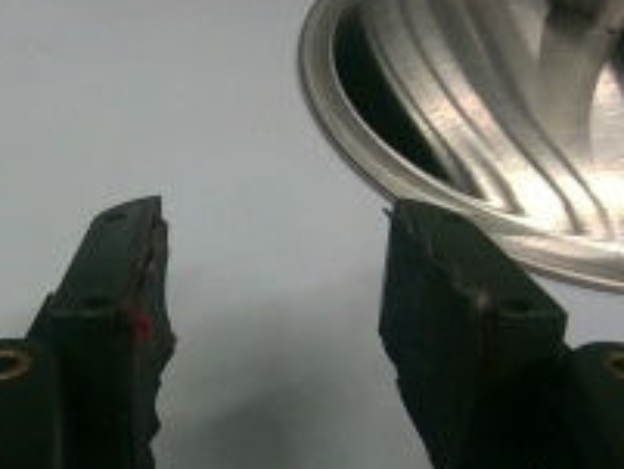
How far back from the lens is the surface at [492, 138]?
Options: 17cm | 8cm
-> 17cm
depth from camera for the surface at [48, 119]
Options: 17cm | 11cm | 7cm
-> 17cm
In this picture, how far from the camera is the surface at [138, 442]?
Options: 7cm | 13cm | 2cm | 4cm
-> 7cm
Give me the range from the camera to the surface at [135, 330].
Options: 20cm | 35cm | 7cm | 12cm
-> 7cm
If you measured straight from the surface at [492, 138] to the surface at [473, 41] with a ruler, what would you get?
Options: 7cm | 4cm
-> 4cm
